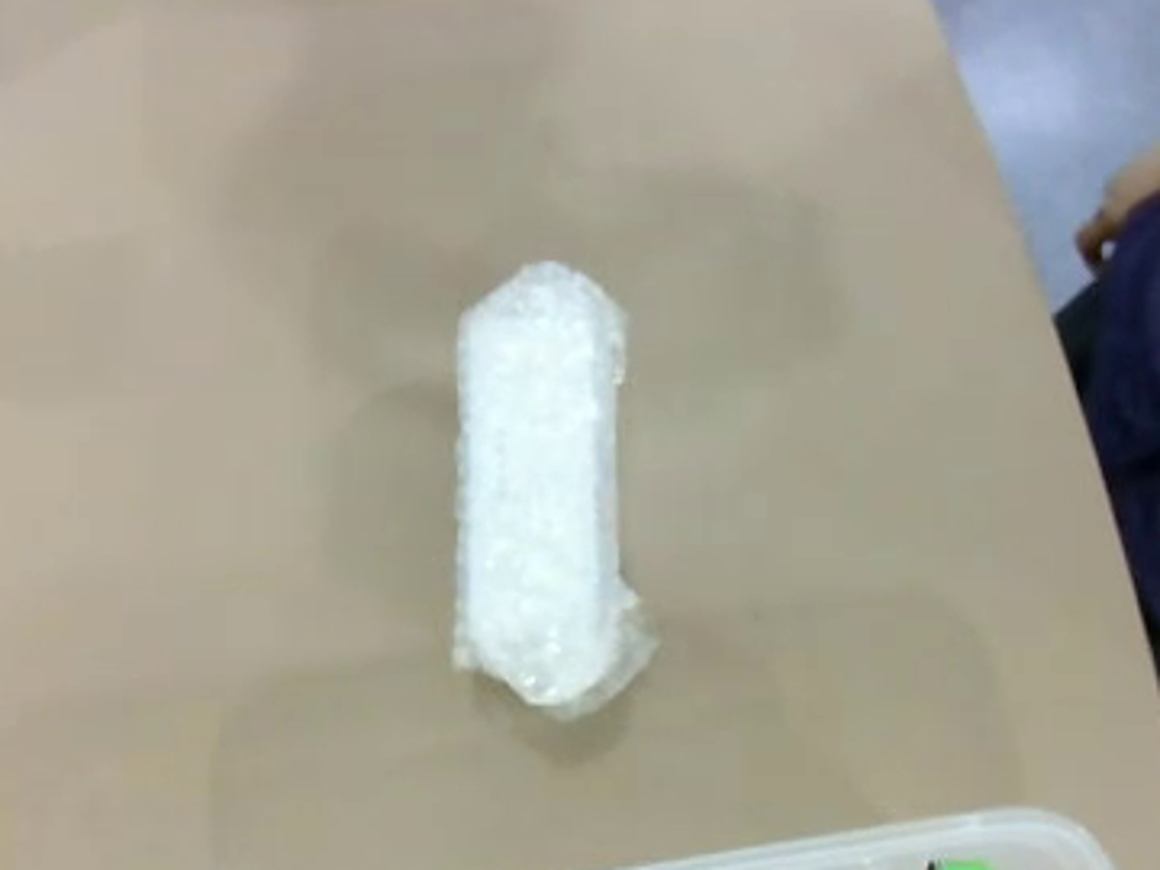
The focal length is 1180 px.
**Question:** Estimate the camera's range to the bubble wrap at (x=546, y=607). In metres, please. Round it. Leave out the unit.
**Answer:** 0.41

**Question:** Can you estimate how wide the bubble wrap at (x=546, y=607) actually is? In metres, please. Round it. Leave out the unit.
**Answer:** 0.06

